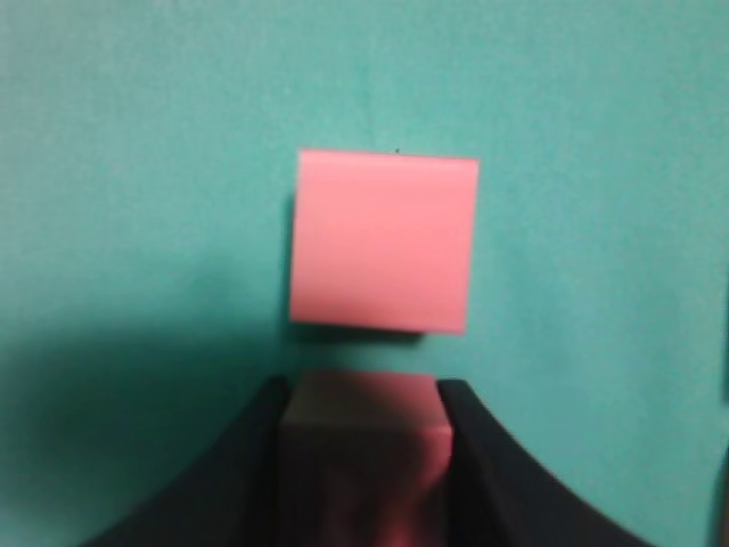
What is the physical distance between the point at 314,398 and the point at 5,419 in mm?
82

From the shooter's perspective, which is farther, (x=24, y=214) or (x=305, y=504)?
(x=24, y=214)

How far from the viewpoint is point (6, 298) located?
0.129m

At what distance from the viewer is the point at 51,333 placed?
0.129 m

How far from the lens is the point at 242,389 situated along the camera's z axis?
128mm

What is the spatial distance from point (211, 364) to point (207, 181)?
4.1cm

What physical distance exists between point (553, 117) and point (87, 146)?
10.3cm

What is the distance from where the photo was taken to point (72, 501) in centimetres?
13.2

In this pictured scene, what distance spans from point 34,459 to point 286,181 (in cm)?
8.8

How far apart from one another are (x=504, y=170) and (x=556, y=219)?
16 mm

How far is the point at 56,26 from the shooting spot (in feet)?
0.414

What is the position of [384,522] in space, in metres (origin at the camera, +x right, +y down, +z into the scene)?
(0.003, 0.044, 0.092)

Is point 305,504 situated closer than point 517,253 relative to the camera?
Yes

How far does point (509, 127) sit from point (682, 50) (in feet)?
0.129

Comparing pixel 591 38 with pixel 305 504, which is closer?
pixel 305 504

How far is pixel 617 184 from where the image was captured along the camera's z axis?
0.395ft

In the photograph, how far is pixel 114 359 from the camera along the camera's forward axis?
12.9cm

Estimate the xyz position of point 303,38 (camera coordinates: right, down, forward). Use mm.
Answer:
(-14, -47, 123)

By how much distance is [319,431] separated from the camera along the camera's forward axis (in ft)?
0.290

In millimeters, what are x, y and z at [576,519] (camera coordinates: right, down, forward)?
(26, 33, 71)

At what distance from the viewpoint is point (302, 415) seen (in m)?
0.092
